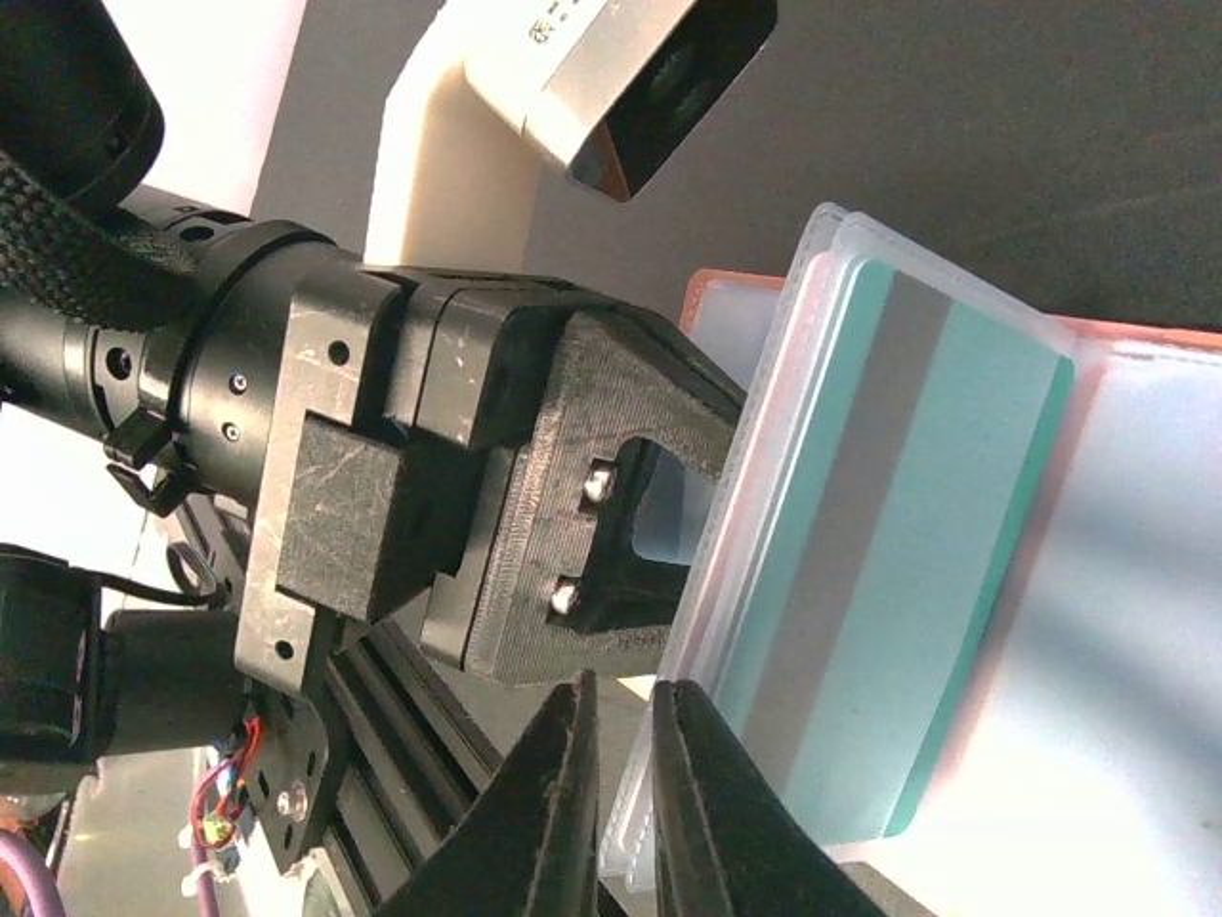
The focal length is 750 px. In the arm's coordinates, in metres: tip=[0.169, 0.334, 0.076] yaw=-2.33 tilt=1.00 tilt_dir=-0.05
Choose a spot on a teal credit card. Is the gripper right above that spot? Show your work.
Teal credit card: pixel (936, 411)
Going straight down, the gripper lands at: (883, 693)
Error right in the picture: about 0.031 m
Error up in the picture: about 0.042 m
Picture right, in the arm's axes = (cos(yaw), sin(yaw)) = (cos(-2.33), sin(-2.33)) = (-0.688, -0.725)
Picture up, in the arm's axes = (-sin(yaw), cos(yaw)) = (0.725, -0.688)
Move = error right * picture right + error up * picture up = 0.031 * (-0.688, -0.725) + 0.042 * (0.725, -0.688) = (0.009, -0.051) m
New position = tip + move = (0.169, 0.334) + (0.009, -0.051) = (0.178, 0.283) m
Length of the move = sqrt(0.009^2 + (-0.051)^2) = 0.052 m
Lined up (within 0.02 m)? 0.052 >= 0.02, so no
